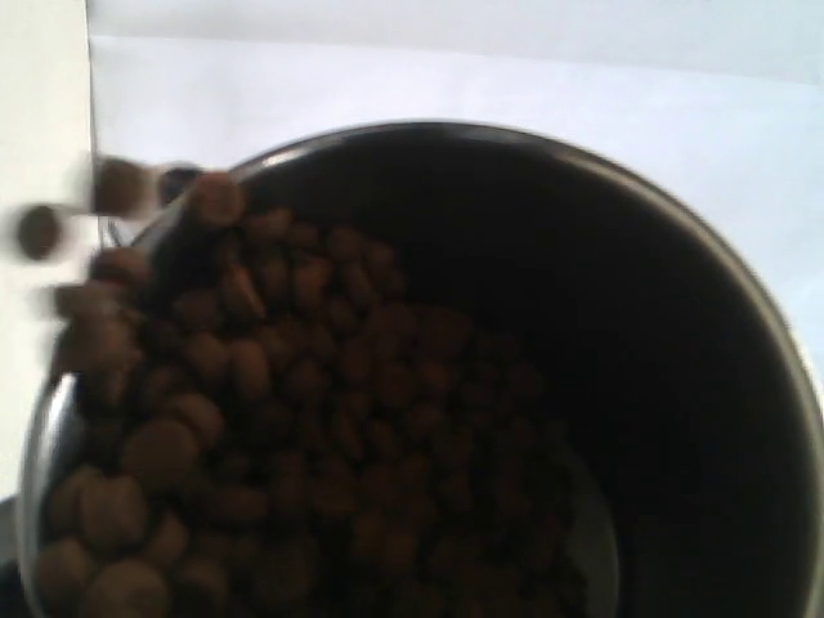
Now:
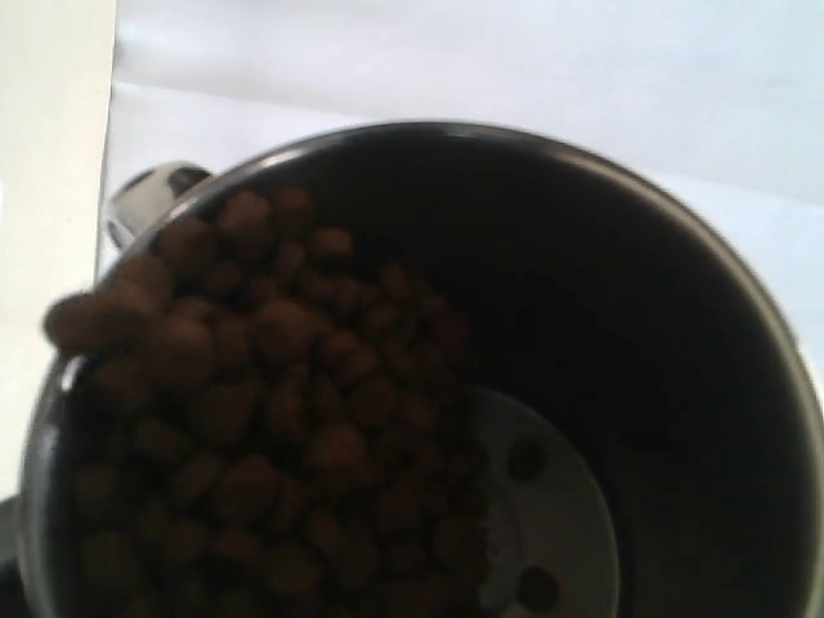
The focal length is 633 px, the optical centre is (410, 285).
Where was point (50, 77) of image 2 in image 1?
[23, 39]
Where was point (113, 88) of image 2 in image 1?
[91, 42]
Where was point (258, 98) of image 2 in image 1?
[240, 37]
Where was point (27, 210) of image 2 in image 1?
[20, 181]
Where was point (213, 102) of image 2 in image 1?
[194, 47]
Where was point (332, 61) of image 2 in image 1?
out of view
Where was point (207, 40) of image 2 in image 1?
out of view
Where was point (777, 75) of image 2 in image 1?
out of view
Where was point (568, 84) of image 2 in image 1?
out of view
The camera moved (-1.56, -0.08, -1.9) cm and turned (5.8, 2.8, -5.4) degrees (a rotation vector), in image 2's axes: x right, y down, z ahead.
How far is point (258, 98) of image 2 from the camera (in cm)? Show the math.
In image 1: (240, 37)
Lens distortion: small
Corrected for the turn = (240, 37) rotated by (-5.8, -2.8, 5.4) degrees = (234, 90)
Shift in x = 234 - 258 = -24 px
Pixels from centre = 234 - 410 = -176 px
Depth = (focal length * move right - pixels from centre * move ahead) / shift = (633 * (-1.56) - (-176) * (-1.9)) / (-24) = (-987.48 - 334.4) / (-24) = -1321.88 / (-24) = 55.1 cm
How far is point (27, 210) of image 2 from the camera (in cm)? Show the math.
In image 1: (20, 181)
Lens distortion: small
Corrected for the turn = (20, 181) rotated by (-5.8, -2.8, 5.4) degrees = (-9, 205)
Shift in x = -9 - 27 = -36 px
Pixels from centre = -9 - 410 = -419 px
Depth = (focal length * move right - pixels from centre * move ahead) / shift = (633 * (-1.56) - (-419) * (-1.9)) / (-36) = (-987.48 - 796.1) / (-36) = -1783.58 / (-36) = 49.5 cm
